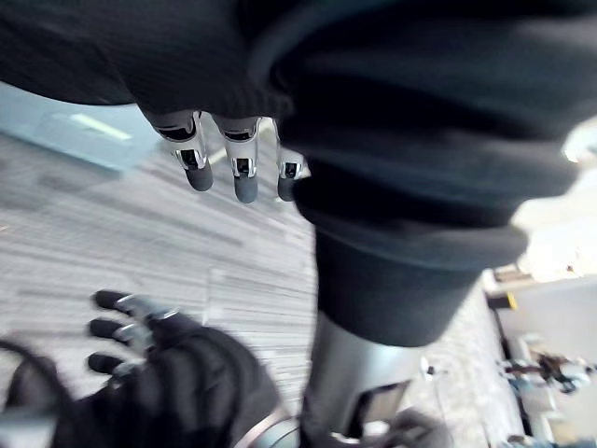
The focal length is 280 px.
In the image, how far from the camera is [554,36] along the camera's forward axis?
0.174 feet

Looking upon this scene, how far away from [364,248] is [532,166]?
0.047 meters

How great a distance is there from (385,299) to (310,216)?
4.1 cm

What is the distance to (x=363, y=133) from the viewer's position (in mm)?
72

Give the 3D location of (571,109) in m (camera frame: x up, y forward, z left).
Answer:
(0.028, 0.063, -0.059)

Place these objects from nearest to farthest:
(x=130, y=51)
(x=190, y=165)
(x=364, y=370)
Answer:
(x=130, y=51)
(x=364, y=370)
(x=190, y=165)

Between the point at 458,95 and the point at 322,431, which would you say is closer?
the point at 458,95

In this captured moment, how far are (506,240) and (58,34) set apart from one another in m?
0.202

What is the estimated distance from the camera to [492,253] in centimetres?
8.2

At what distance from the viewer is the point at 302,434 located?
13.4 centimetres

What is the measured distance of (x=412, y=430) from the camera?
0.125 metres

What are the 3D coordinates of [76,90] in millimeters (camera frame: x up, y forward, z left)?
(92, 181, 148)

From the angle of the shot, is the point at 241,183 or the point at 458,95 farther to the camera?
the point at 241,183

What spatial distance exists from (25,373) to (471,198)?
212 mm

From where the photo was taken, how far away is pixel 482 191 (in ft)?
0.235

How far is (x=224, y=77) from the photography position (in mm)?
92

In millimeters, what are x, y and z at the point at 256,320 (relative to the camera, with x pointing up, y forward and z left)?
(-263, 848, 149)

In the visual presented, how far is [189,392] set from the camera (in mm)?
154

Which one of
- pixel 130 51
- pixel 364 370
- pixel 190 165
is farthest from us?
pixel 190 165

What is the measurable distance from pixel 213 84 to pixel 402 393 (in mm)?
146

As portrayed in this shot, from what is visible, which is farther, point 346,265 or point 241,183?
point 241,183

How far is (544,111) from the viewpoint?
6.3 cm

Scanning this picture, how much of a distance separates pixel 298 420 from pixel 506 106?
0.154 m
